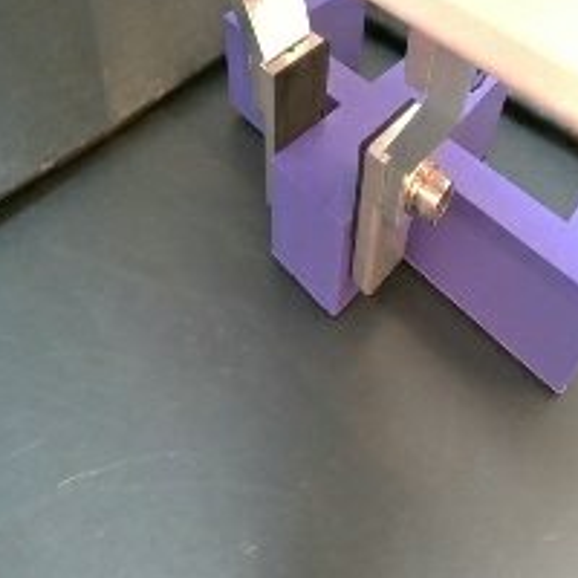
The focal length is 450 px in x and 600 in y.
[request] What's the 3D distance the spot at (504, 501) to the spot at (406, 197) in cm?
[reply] 6.7
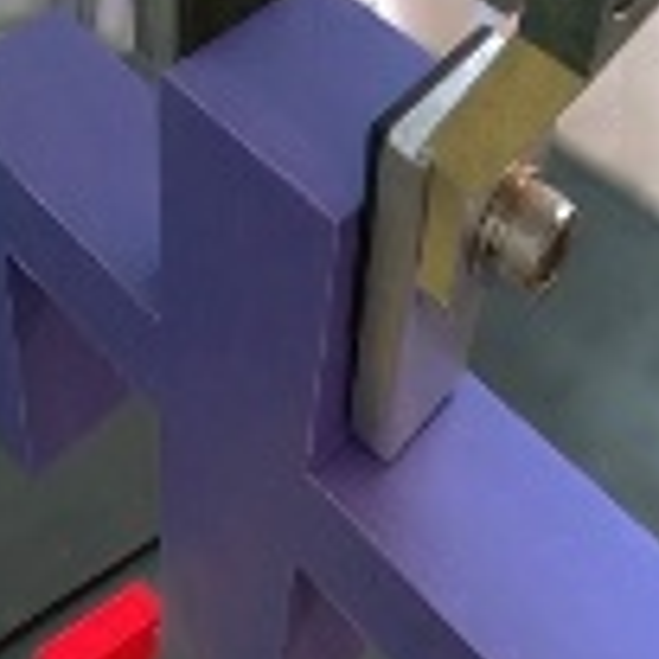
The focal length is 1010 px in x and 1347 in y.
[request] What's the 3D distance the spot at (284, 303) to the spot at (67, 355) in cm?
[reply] 9.6
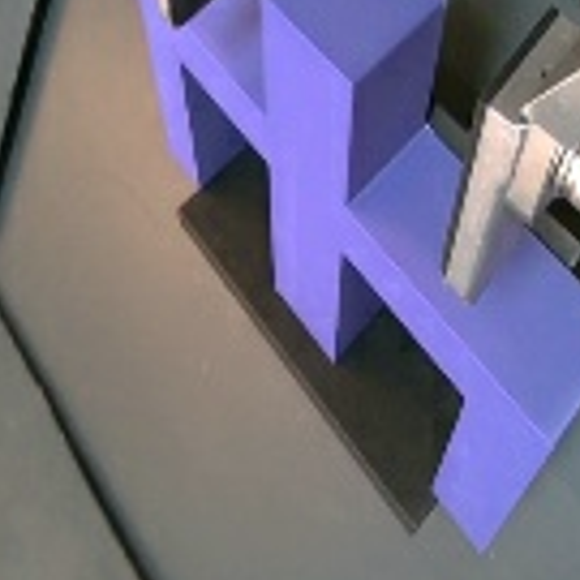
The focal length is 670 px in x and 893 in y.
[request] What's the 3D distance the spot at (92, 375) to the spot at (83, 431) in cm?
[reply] 2.6
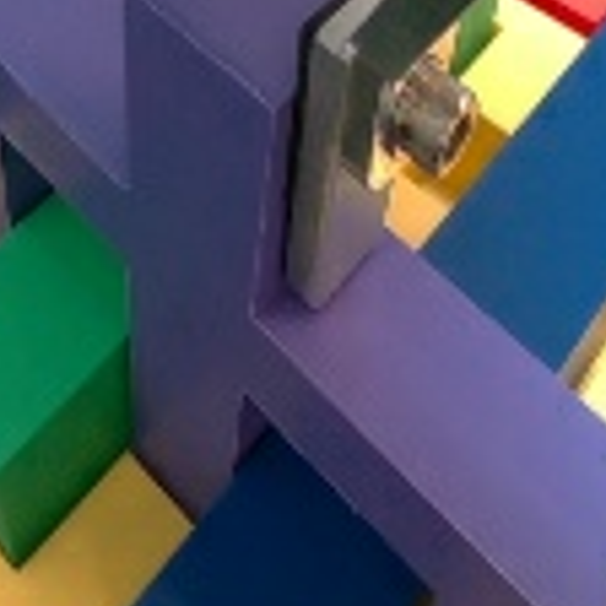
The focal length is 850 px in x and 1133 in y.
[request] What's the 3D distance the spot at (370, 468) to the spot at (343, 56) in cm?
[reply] 5.0
